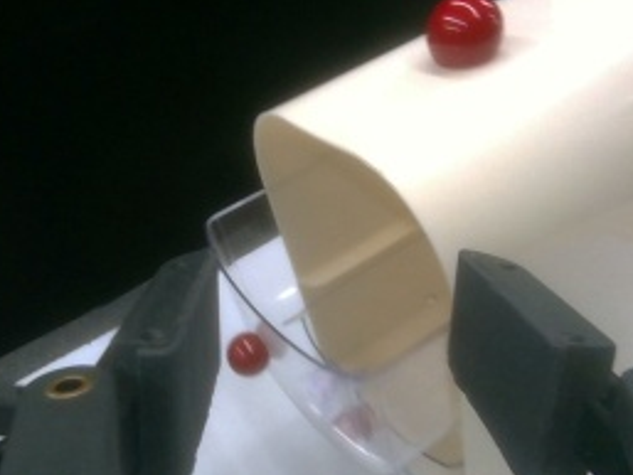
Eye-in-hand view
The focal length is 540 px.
Need to know how much deeper pixel (16, 109) is than the box at (533, 205). Report lengths in millimetres. 724
checking depth order, pixel (57, 395) or pixel (392, 367) nearer the camera? pixel (57, 395)
need distance the box at (533, 205) to pixel (289, 11)
Report lengths in millimetres. 1019
What distance is pixel (353, 353) from the camera at? Report lengths in millimetres. 302
Under 700 millimetres from the camera, pixel (232, 136)? Write 1 for yes and 0 for no. 0
Tell me if pixel (405, 259) is beyond 200 millimetres from the camera. Write 1 for yes and 0 for no. 1
